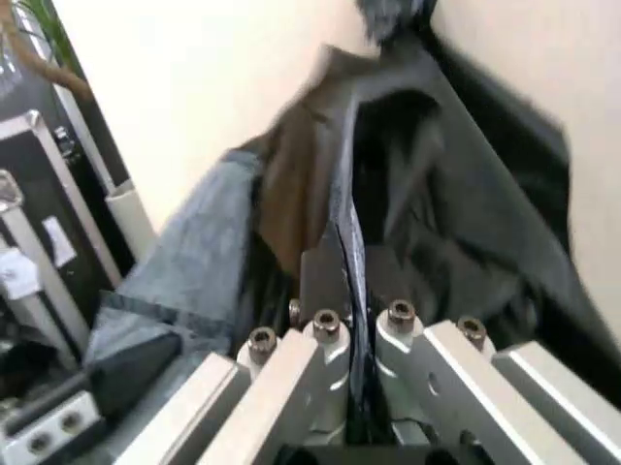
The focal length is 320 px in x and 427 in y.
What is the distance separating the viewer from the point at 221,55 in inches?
19.06

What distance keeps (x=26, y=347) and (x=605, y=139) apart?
46.05 inches

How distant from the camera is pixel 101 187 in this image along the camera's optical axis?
1259 mm

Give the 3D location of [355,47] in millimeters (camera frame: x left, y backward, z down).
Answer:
(-62, -396, -175)

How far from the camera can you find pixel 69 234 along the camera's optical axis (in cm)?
96.8

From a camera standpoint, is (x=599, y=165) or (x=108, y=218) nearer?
(x=599, y=165)

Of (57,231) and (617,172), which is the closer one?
(617,172)

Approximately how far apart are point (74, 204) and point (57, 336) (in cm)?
30.3

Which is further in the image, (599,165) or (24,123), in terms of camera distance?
(24,123)

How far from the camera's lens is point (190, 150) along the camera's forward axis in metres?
0.586

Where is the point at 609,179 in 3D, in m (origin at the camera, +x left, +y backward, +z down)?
(-0.327, -0.336, -0.043)

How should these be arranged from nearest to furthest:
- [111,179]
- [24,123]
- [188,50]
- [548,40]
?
[548,40], [188,50], [24,123], [111,179]

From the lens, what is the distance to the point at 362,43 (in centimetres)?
39.1

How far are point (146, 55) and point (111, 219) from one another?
2.322 ft

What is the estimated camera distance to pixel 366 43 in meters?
0.389

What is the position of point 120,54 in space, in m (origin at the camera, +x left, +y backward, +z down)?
(0.337, -0.568, -0.243)

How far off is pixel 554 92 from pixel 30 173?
1197 millimetres

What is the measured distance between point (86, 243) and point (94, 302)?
0.146 m

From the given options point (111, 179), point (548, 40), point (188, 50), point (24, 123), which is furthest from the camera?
point (111, 179)

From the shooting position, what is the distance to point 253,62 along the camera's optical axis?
465 millimetres

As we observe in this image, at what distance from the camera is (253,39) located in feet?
1.481

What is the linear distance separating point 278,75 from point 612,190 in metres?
0.414

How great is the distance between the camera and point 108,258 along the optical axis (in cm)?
105.9
